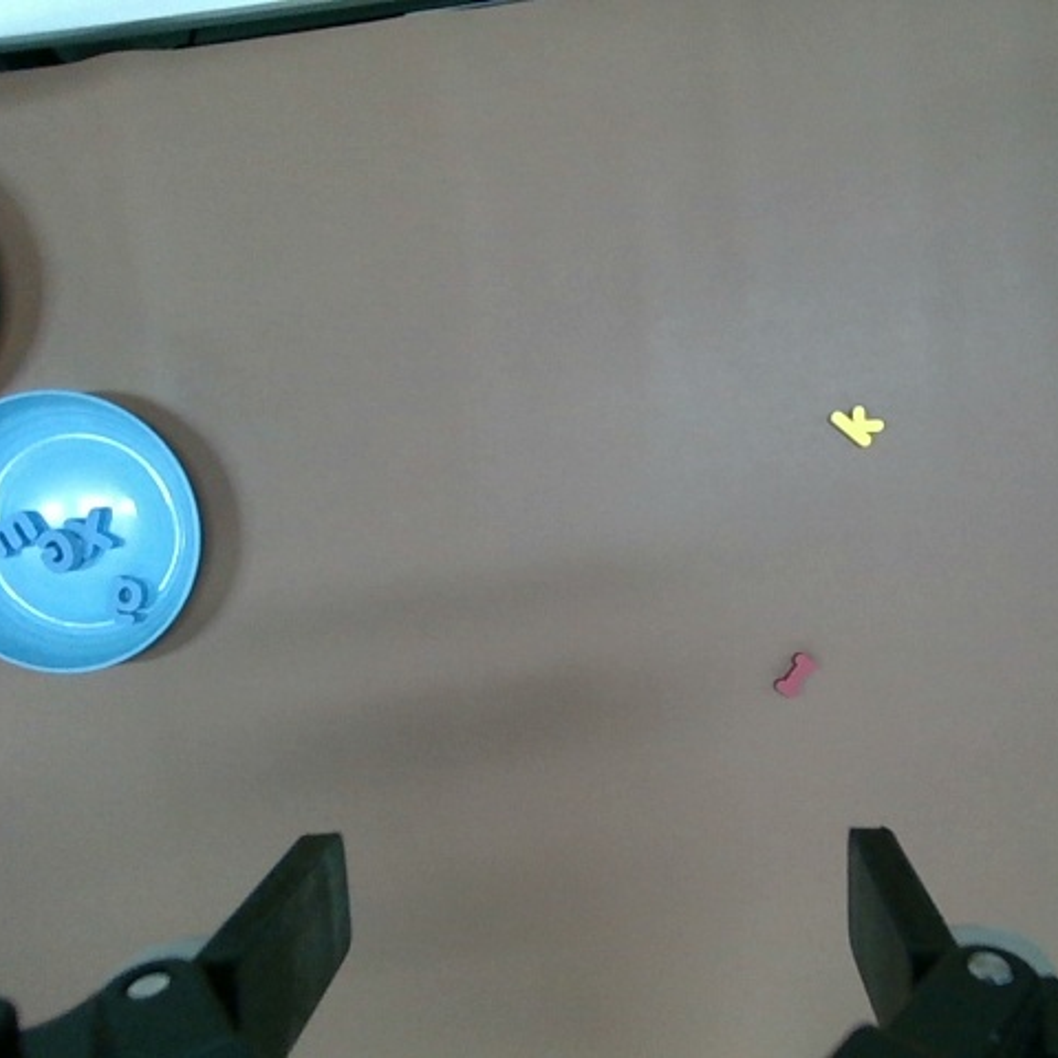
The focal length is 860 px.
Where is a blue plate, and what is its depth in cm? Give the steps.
Position in the image: (69, 505)
Opposite edges: (72, 393), (72, 671)
Size in the image = 671 - 393 = 278 px
Actual size: about 19.6 cm
Depth = focal length * actual size / size in the image = 860 * 19.6 / 278 = 60.6 cm
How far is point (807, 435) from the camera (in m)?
0.604
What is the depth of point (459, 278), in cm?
59.7
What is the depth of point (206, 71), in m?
0.586
